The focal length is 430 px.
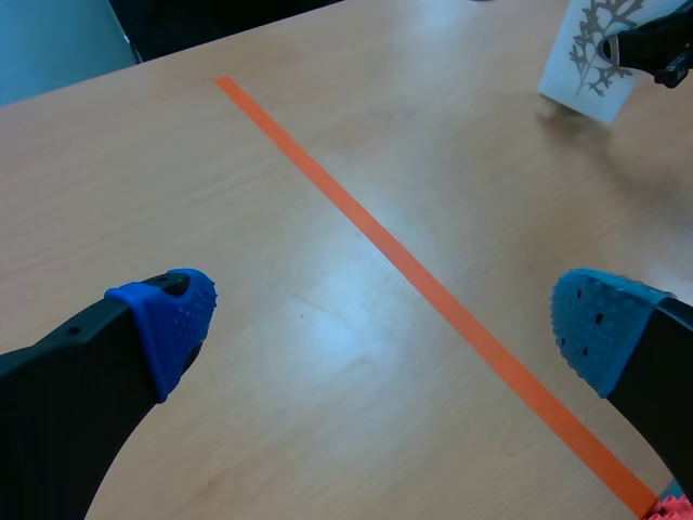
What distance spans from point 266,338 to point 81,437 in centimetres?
25.2

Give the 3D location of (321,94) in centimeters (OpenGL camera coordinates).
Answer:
(-3.5, 20.6, -50.2)

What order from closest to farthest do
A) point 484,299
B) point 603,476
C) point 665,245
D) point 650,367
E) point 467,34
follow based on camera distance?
point 650,367 → point 603,476 → point 484,299 → point 665,245 → point 467,34

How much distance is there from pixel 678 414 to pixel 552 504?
22.8cm

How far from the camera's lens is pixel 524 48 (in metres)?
0.569

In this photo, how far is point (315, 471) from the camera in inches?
10.68

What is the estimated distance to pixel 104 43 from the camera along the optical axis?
2.743 feet

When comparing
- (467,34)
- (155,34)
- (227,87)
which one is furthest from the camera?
(155,34)

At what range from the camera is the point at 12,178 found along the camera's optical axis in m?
0.418

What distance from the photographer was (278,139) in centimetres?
45.5

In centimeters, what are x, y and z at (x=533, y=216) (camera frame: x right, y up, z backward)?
(17.1, 4.9, -39.7)

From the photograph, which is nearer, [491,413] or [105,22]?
[491,413]

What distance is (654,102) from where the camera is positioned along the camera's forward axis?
1.648ft

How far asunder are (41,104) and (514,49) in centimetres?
59.2

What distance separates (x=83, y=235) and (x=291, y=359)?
22.7 cm

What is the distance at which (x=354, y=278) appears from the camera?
0.355 m

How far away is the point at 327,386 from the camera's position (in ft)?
0.994

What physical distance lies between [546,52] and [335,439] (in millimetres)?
560

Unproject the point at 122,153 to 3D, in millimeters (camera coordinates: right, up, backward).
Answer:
(-237, 120, -440)

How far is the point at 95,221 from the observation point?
1.270ft

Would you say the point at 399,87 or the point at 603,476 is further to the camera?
the point at 399,87

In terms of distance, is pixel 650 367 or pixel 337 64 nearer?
pixel 650 367

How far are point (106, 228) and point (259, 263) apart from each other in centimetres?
14.9
